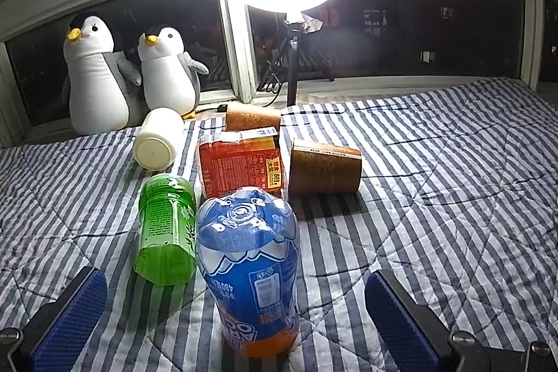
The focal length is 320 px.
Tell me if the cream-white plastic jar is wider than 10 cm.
no
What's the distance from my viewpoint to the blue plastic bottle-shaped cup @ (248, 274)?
17.3 cm
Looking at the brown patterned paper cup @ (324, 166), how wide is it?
5.9 cm
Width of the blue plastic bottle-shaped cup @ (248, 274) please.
5.9 cm
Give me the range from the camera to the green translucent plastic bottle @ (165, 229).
29.5 cm
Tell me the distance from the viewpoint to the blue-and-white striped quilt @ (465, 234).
28.8 cm
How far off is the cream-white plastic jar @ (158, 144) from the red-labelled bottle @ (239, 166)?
17.3 cm
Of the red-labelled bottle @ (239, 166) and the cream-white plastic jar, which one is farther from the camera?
the cream-white plastic jar
